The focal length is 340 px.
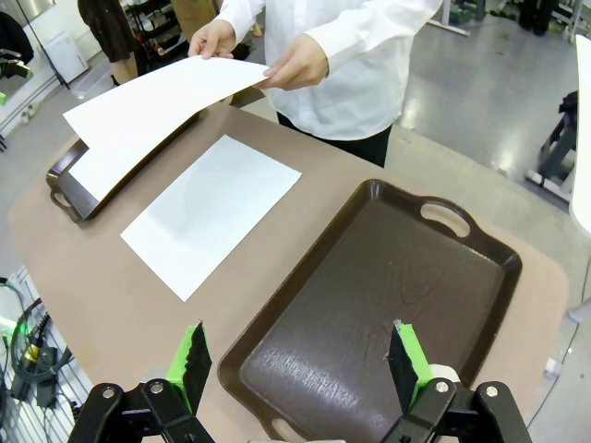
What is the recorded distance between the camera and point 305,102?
65.9 centimetres

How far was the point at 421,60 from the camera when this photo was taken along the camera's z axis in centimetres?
202.0

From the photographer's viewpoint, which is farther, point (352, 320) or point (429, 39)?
point (429, 39)

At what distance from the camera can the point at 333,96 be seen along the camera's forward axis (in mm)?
608

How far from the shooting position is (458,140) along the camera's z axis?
1.604m

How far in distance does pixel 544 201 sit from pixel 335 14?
143.3 centimetres

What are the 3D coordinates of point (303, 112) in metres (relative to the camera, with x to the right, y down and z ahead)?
(0.027, -0.252, 0.679)

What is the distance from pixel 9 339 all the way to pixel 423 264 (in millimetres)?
907

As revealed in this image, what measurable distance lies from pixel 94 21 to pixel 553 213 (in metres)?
2.886

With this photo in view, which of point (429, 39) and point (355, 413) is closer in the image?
point (355, 413)

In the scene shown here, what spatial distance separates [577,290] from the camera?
1064mm

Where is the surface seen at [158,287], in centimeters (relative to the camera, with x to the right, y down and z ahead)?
(-23.2, 9.8, 55.7)

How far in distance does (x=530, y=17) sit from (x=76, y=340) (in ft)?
12.899

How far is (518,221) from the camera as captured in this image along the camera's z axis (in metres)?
1.291

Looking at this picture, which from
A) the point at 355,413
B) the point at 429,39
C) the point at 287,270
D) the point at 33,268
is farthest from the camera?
the point at 429,39

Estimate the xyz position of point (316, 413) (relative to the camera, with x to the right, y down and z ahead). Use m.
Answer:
(0.033, 0.232, 0.390)

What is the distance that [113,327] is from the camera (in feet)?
1.767

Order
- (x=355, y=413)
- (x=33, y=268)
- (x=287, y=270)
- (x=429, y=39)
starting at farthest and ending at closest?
(x=429, y=39) > (x=33, y=268) > (x=287, y=270) > (x=355, y=413)

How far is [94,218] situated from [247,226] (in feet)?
1.287

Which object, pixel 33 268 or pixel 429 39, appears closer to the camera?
pixel 33 268

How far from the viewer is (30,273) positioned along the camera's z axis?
24.74 inches

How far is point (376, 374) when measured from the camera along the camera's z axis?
0.391m

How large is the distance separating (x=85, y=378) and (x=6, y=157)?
11.547ft
